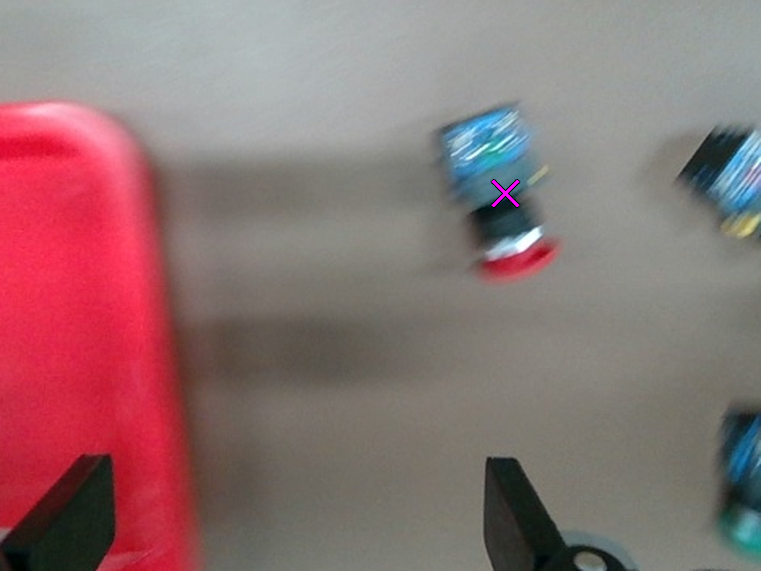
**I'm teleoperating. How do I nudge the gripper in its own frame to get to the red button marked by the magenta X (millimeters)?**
I'd say 86 millimeters right, 69 millimeters up and 134 millimeters forward.

